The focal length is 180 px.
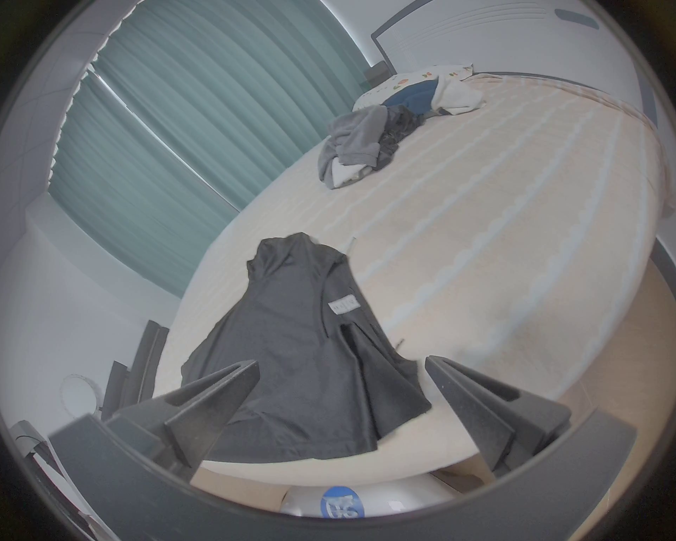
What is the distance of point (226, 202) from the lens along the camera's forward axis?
4.909 ft

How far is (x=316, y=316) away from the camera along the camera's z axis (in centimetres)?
24.4

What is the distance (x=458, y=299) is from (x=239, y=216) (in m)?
1.398

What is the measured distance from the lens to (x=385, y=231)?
0.262m

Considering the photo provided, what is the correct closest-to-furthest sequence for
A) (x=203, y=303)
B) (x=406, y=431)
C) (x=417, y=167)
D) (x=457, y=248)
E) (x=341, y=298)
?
(x=406, y=431)
(x=457, y=248)
(x=341, y=298)
(x=417, y=167)
(x=203, y=303)

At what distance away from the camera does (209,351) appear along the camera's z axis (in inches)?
14.31

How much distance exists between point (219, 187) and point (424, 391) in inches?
74.94

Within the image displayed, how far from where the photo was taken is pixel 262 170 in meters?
1.402

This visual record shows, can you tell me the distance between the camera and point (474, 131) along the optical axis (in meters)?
0.268

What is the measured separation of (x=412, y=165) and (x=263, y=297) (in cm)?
39.4

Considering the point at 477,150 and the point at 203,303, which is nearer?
the point at 477,150

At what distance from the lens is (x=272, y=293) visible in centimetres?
33.6

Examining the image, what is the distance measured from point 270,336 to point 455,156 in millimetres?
445

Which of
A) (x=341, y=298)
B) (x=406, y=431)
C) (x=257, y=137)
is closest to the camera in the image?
(x=406, y=431)

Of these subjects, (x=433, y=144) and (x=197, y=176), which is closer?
(x=433, y=144)

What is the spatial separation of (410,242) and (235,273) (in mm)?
524

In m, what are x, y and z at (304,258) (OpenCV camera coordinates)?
(-0.062, -0.023, 0.337)

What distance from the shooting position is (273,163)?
4.551 ft

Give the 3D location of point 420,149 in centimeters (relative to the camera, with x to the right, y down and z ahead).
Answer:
(18.0, -26.2, 33.3)

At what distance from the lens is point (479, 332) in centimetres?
12.7

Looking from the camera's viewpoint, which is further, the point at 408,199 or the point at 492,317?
the point at 408,199

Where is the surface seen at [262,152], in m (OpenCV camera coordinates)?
(-0.632, -0.989, 1.305)

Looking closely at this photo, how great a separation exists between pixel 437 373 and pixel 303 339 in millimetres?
187
